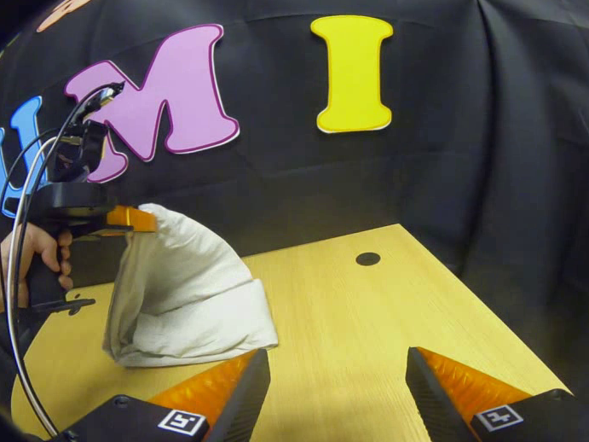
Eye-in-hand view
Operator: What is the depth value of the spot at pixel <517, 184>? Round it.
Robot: I'd say 49 centimetres.
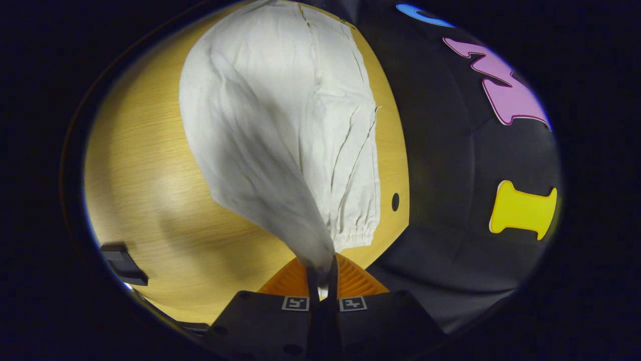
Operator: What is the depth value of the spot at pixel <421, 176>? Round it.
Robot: I'd say 44 centimetres.
